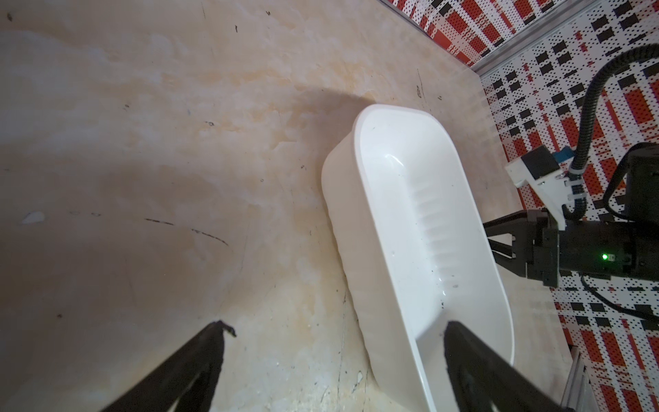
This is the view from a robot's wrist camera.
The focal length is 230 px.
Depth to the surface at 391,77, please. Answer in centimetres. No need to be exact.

34 centimetres

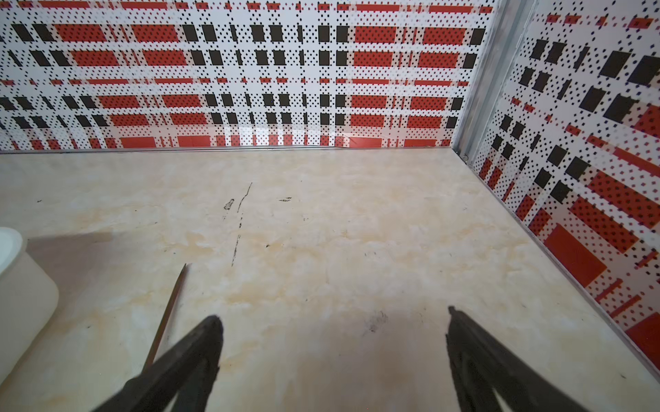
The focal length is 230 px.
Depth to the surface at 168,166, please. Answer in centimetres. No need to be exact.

42 centimetres

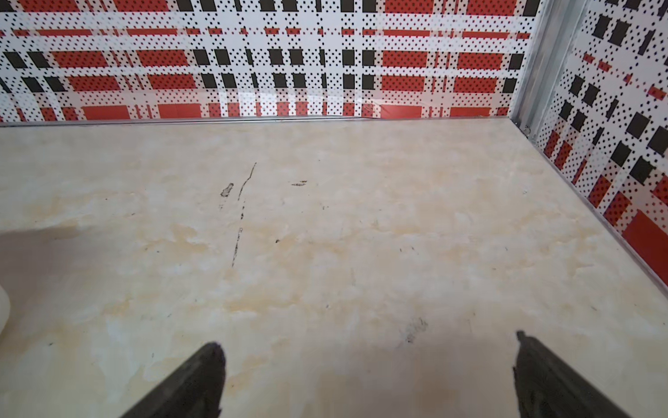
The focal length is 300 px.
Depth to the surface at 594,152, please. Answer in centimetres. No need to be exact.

33 centimetres

